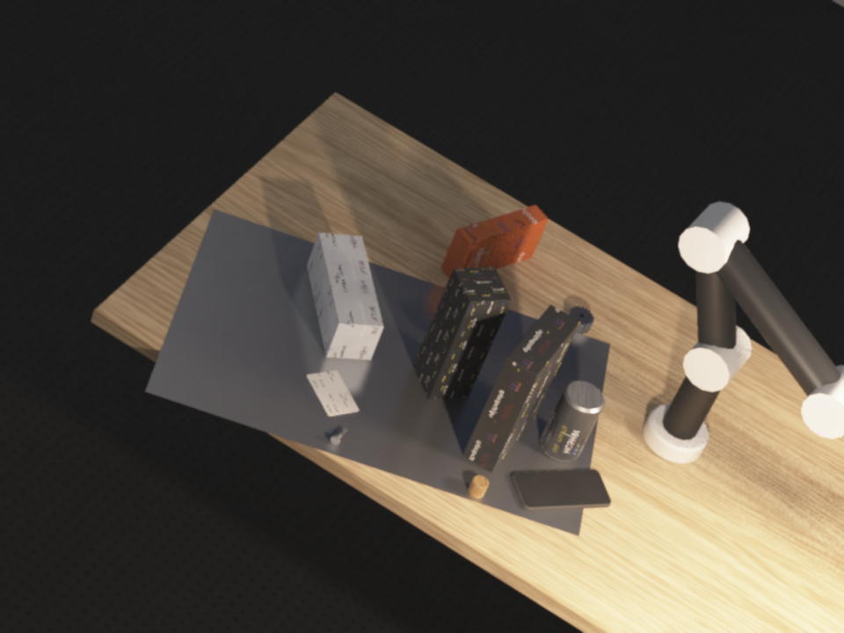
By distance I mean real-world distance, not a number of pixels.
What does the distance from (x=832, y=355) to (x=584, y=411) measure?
166.0cm

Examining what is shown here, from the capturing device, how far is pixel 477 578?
4332mm

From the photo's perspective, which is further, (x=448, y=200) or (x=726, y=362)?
(x=448, y=200)

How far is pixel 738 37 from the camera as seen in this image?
5.843 meters

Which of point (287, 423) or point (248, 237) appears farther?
point (248, 237)

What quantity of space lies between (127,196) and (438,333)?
54.05 inches

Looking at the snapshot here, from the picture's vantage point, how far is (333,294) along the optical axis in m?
3.633

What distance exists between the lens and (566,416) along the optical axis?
11.703ft

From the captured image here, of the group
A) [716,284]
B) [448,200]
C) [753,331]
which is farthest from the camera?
[753,331]

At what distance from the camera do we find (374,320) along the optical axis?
3.620 m

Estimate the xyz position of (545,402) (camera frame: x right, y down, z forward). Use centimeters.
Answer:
(19.6, 13.6, 371.4)

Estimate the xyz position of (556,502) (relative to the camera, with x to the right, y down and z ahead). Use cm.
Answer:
(20.4, 28.2, 355.4)

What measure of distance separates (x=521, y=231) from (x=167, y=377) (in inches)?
27.15

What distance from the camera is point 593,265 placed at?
3987 millimetres

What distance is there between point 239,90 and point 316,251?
58.12 inches

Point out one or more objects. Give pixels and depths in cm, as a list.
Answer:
- box (496,241): 383.6 cm
- gear (583,317): 384.9 cm

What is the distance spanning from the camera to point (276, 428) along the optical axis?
138.03 inches

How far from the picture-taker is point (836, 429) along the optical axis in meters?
3.431
